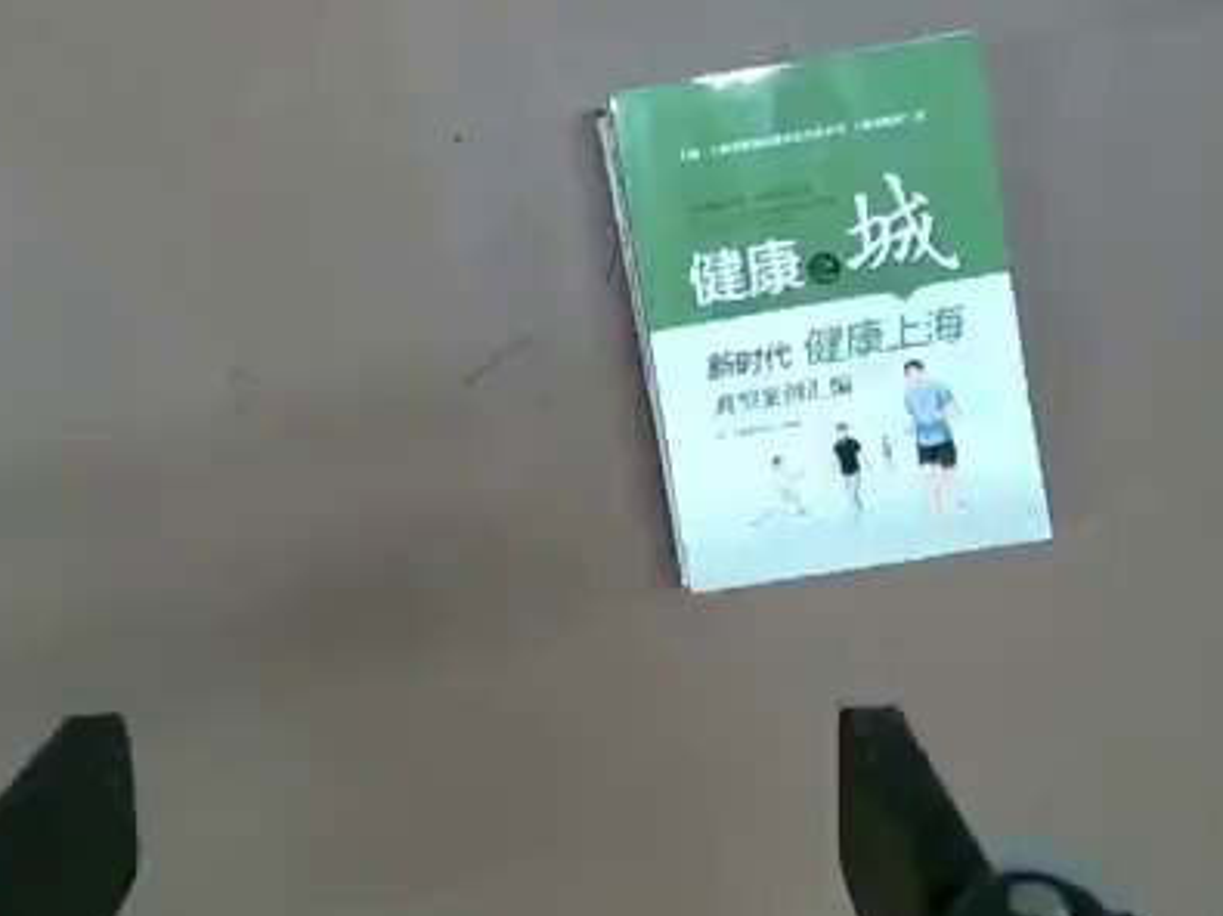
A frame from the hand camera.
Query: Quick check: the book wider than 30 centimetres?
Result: no
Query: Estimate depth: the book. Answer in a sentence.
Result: The camera depth at the book is 55.7 centimetres.
